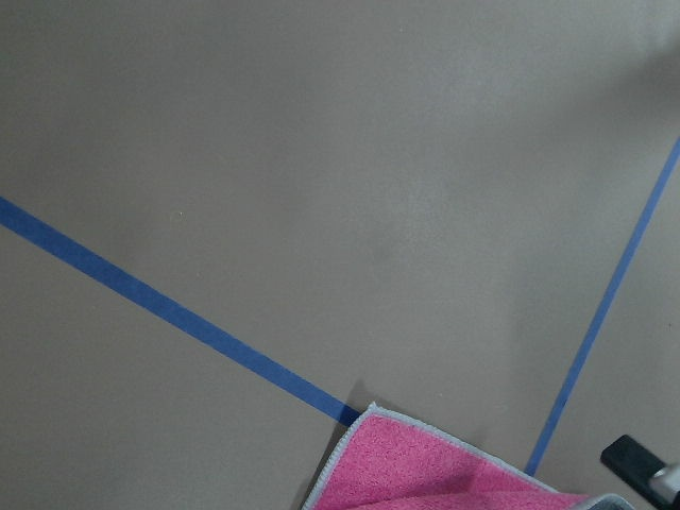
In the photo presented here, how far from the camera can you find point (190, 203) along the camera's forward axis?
0.242m

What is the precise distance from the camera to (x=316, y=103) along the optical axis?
0.267m

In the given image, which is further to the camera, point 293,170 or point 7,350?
point 293,170

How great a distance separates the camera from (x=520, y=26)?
32.2cm

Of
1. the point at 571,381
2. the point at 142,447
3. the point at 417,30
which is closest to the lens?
the point at 142,447

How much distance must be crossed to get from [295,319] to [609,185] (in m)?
0.253

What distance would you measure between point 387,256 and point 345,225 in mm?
32

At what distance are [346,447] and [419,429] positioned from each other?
0.158 feet

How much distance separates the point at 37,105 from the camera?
0.215 meters

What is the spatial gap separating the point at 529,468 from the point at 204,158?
0.288m

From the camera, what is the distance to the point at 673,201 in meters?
0.387

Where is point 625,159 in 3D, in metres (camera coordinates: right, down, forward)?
(0.211, -0.072, 0.364)

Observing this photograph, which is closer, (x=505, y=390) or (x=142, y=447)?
(x=142, y=447)

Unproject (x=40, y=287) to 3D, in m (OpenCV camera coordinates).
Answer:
(-0.132, 0.013, 0.218)

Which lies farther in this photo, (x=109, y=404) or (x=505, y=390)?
(x=505, y=390)

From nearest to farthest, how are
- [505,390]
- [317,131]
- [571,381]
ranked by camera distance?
[317,131] → [505,390] → [571,381]

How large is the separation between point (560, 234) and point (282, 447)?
0.757 ft

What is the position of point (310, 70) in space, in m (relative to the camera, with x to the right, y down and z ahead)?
(-0.016, -0.100, 0.265)

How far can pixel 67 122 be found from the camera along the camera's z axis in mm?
220

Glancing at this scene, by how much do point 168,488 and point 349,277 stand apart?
140 mm

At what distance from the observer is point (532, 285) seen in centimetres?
33.2

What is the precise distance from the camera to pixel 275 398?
0.860 ft

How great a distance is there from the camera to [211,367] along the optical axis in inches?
9.78
